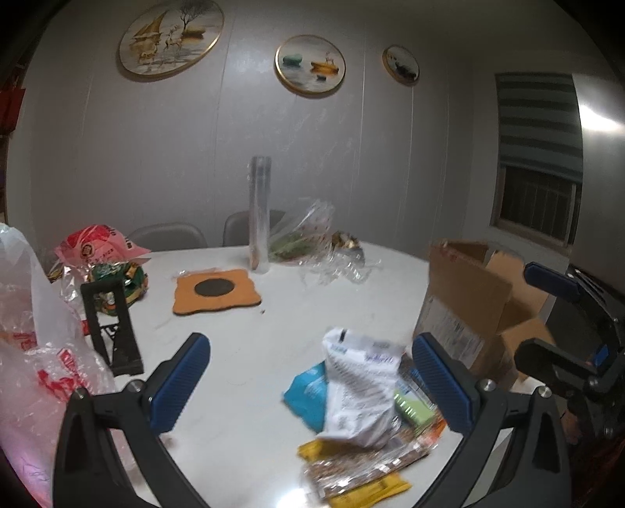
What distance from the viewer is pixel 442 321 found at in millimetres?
305

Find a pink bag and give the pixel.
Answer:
(100,244)

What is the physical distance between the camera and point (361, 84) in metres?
1.090

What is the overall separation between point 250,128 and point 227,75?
0.329 meters

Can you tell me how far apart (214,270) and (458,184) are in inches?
75.92

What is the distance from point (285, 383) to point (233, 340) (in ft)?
0.399

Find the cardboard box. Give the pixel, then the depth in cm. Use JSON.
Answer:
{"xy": [473, 309], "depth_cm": 24.6}

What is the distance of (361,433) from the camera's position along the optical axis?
0.527 ft

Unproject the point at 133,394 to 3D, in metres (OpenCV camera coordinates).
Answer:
(-0.059, 0.043, 0.054)

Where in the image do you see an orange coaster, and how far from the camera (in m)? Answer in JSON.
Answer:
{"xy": [217, 291], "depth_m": 0.488}

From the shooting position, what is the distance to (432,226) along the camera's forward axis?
168.3 centimetres

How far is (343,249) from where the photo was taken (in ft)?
2.223

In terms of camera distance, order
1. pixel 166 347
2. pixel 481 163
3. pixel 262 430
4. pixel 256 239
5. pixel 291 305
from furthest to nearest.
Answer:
pixel 481 163
pixel 256 239
pixel 291 305
pixel 166 347
pixel 262 430

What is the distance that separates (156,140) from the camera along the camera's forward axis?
2.823 ft

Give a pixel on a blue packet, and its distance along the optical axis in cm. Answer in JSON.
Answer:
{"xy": [309, 395], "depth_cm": 23.8}

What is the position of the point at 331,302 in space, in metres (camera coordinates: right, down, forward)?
(0.042, 0.081, 0.503)

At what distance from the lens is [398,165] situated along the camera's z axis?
138.3 cm

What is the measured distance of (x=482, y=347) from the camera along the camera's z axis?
0.753ft

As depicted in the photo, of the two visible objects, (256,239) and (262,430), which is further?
(256,239)

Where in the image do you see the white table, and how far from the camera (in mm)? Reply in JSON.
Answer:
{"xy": [242, 352], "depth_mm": 337}

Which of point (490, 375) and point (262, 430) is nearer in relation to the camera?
point (262, 430)

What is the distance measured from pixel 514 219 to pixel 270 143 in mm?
1920

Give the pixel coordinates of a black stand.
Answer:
(111, 324)
